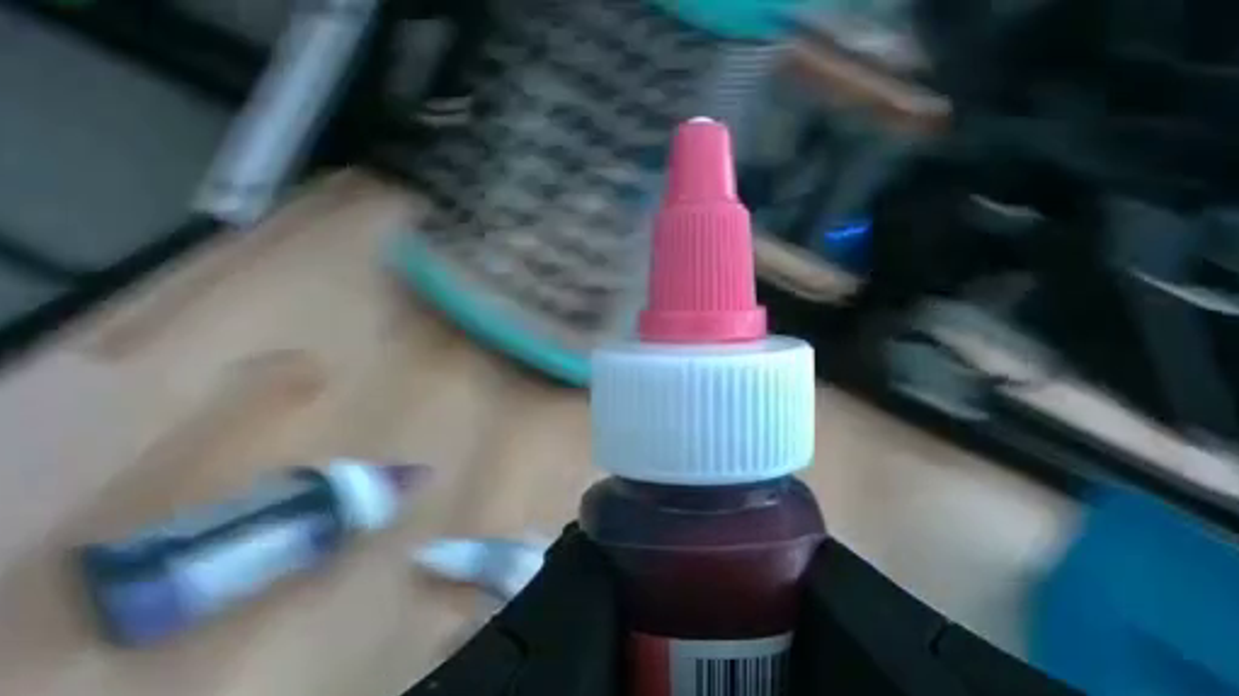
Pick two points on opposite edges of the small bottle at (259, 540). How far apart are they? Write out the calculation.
Physical span ≈ 2.9 cm
Endpoints: (243, 496), (275, 580)
Apparent span = √((275 − 243)² + (580 − 496)²) = 90 px
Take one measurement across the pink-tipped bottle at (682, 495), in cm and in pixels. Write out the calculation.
Physical span ≈ 2.7 cm
Endpoints: (585, 497), (810, 493)
Apparent span = √((810 − 585)² + (497 − 493)²) = 225 px
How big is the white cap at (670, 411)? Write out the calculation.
Physical span ≈ 2.5 cm
Endpoints: (592, 411), (813, 411)
Apparent span = 813 − 592 = 221 px
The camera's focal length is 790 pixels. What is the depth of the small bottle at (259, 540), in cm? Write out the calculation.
Depth = focal length × physical span ÷ apparent span = 790 × 2.9 ÷ 90 = 25.5 cm
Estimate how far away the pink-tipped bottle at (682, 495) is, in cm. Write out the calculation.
Depth = focal length × physical span ÷ apparent span = 790 × 2.7 ÷ 225 = 9.5 cm
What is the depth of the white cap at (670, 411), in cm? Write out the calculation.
Depth = focal length × physical span ÷ apparent span = 790 × 2.5 ÷ 221 = 8.9 cm
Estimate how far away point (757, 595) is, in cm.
8.5
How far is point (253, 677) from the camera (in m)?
0.25
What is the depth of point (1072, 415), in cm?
59.4
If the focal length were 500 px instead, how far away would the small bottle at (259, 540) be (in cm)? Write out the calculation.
Depth = focal length × physical span ÷ apparent span = 500 × 2.9 ÷ 90 = 16.1 cm
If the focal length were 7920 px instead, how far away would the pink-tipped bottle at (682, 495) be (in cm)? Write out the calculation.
Depth = focal length × physical span ÷ apparent span = 7920 × 2.7 ÷ 225 = 95.0 cm
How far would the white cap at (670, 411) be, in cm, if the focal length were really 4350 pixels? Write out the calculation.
Depth = focal length × physical span ÷ apparent span = 4350 × 2.5 ÷ 221 = 49.2 cm
